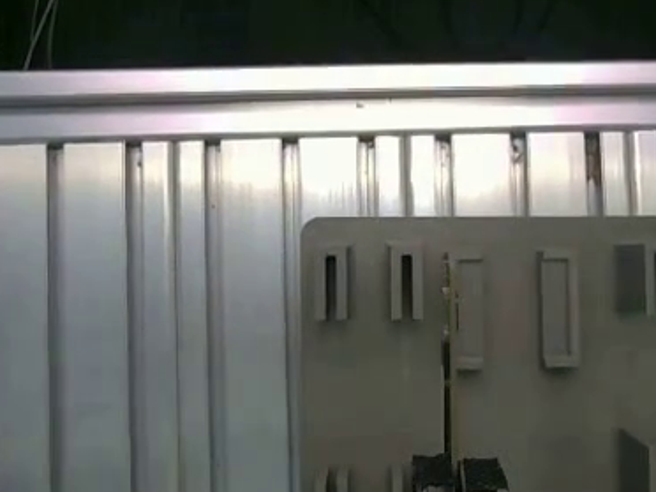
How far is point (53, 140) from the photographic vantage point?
0.373 metres

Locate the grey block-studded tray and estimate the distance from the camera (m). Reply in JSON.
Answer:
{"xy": [589, 369], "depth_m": 0.346}

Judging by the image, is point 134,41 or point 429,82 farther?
point 134,41

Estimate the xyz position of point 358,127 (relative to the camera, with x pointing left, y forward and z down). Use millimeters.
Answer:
(-17, 364, -62)

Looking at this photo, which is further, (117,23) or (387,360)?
(117,23)

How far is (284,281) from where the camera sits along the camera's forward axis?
1.201 ft

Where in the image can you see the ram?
[452, 351]

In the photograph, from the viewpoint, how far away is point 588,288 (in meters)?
0.347

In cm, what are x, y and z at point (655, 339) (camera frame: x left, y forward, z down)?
(-16.8, 34.5, 4.8)

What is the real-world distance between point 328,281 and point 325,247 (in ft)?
0.057

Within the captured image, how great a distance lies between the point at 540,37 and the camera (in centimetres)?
116.9

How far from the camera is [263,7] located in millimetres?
1200

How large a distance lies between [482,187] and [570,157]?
0.050 meters

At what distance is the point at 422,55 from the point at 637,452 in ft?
3.144

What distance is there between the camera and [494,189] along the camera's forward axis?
0.357 metres

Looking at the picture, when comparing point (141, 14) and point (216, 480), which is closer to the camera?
point (216, 480)

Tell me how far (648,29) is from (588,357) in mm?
1017

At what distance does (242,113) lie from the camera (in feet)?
1.209

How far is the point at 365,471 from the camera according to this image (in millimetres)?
354
